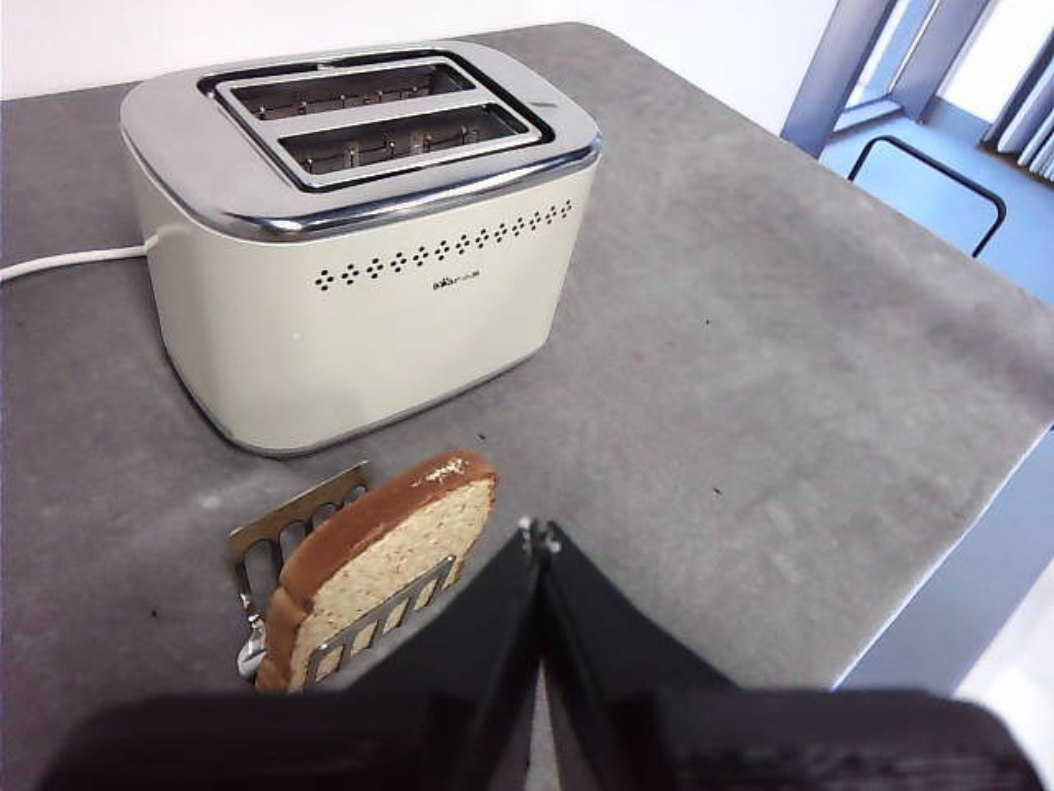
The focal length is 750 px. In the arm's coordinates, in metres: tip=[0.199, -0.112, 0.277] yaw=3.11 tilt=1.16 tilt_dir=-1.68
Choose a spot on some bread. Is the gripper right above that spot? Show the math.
Bread: at (387, 552)
Spot straight below the gripper: below the picture
Gap right in the picture ≈ -0.035 m
Gap up in the picture ≈ 0.091 m
Picture right, in the arm's axes = (cos(yaw), sin(yaw)) = (cos(3.11), sin(3.11)) = (-1.000, 0.032)
Picture up, in the arm's axes = (-sin(yaw), cos(yaw)) = (-0.032, -1.000)
Move = gap right * picture right + gap up * picture up = -0.035 * (-1.000, 0.032) + 0.091 * (-0.032, -1.000) = (0.032, -0.092) m
Goal = tip + move = (0.199, -0.112) + (0.032, -0.092) = (0.231, -0.204) m
Length of the move = sqrt(0.032^2 + (-0.092)^2) = 0.097 m
Lined up (within 0.02 m)? 0.097 >= 0.02, so no
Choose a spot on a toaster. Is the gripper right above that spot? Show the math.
Toaster: at (354, 248)
Spot straight below the gripper: below the picture
Gap right in the picture ≈ -0.071 m
Gap up in the picture ≈ 0.231 m
Picture right, in the arm's axes = (cos(yaw), sin(yaw)) = (cos(3.11), sin(3.11)) = (-1.000, 0.032)
Picture up, in the arm's axes = (-sin(yaw), cos(yaw)) = (-0.032, -1.000)
Move = gap right * picture right + gap up * picture up = -0.071 * (-1.000, 0.032) + 0.231 * (-0.032, -1.000) = (0.064, -0.233) m
Goal = tip + move = (0.199, -0.112) + (0.064, -0.233) = (0.263, -0.345) m
Length of the move = sqrt(0.064^2 + (-0.233)^2) = 0.242 m
Lined up (within 0.02 m)? 0.242 >= 0.02, so no
